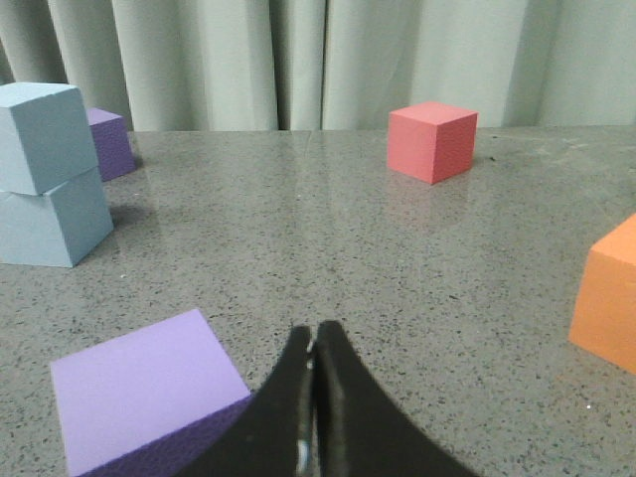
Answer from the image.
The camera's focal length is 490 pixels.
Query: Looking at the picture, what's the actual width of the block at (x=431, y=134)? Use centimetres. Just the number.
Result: 8.4
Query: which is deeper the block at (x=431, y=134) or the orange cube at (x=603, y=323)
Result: block
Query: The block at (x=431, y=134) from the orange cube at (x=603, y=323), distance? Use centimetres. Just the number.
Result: 24.4
